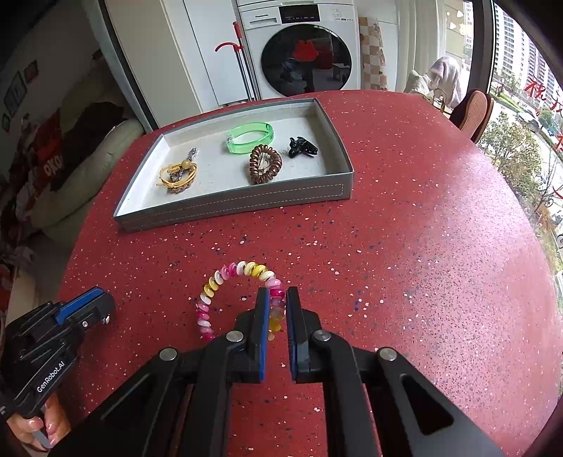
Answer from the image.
How far does the surface at (173, 135) sit from the surface at (184, 175) in inches? 5.1 inches.
Find the depth of the surface at (324, 146). In inches, please. 10.5 inches.
How far from the camera would you say the surface at (173, 135) is in inches? 13.4 inches.
is the surface at (125, 88) more distant from the lens than the surface at (266, 271) Yes.
Find the distance between the surface at (100, 148) and the camera. In inches, please. 27.5 inches.
